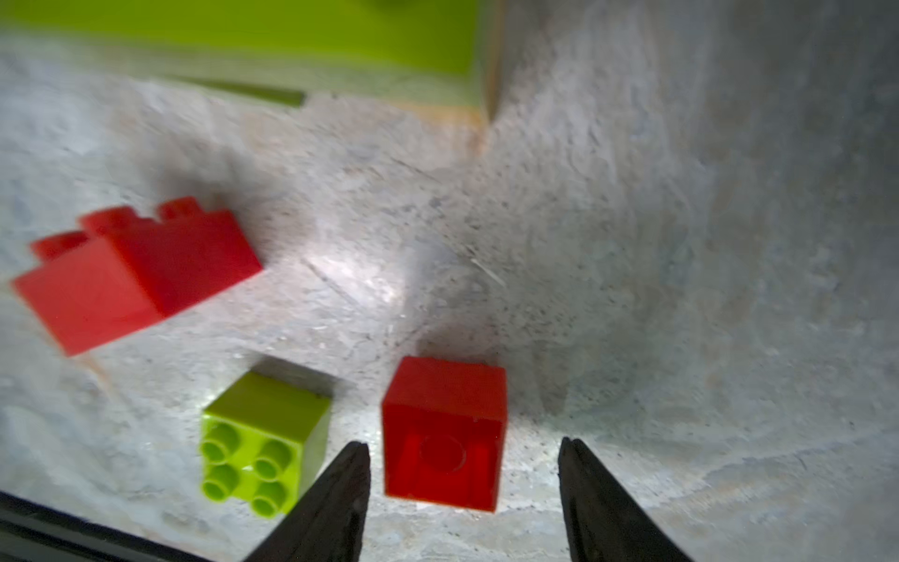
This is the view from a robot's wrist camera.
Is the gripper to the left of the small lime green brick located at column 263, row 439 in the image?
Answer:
nope
